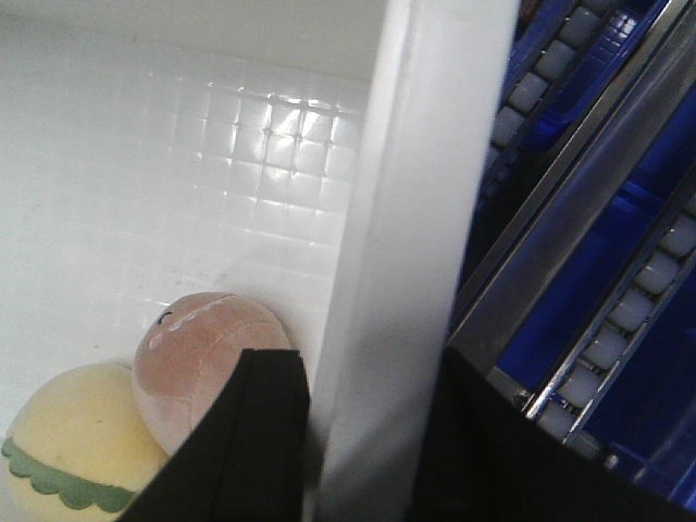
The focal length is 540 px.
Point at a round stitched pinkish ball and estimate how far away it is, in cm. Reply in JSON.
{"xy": [189, 352], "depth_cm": 24.1}
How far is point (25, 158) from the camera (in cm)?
30.9
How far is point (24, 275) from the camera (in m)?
0.310
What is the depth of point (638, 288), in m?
0.421
